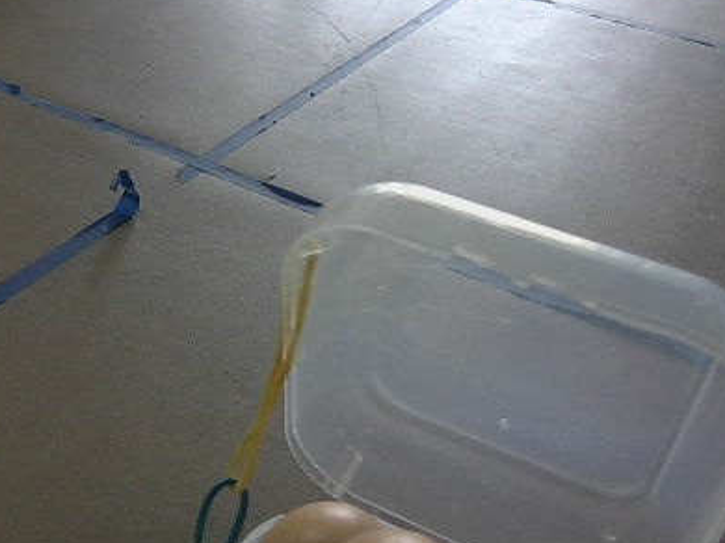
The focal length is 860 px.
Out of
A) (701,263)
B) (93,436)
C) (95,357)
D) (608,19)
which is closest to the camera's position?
(93,436)

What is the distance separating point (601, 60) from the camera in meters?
0.65

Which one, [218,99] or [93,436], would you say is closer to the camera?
[93,436]

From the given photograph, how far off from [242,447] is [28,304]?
11.7 centimetres

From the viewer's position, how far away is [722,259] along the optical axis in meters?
0.45

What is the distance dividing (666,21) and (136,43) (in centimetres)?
45.0

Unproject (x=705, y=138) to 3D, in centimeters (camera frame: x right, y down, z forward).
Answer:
(22.1, -8.6, 55.9)

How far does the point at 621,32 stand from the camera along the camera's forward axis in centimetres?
70.5

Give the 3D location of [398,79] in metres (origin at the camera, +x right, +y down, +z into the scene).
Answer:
(0.025, -0.131, 0.579)

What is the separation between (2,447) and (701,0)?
2.413ft

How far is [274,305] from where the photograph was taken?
374mm

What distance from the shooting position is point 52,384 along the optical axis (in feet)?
1.06

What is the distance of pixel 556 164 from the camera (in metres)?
0.51

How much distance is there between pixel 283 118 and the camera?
1.683 ft

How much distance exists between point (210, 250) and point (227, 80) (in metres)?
0.19

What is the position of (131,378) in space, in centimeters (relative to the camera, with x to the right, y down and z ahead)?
(-8.8, 4.1, 33.0)

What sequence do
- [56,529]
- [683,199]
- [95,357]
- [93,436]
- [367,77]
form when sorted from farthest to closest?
[367,77], [683,199], [95,357], [93,436], [56,529]

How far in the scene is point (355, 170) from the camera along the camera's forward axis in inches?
18.69

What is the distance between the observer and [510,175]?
48.9 centimetres

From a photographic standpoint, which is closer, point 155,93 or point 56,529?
point 56,529

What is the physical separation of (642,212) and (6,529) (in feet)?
1.15

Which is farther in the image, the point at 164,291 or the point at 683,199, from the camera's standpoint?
the point at 683,199

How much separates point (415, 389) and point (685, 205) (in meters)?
0.26
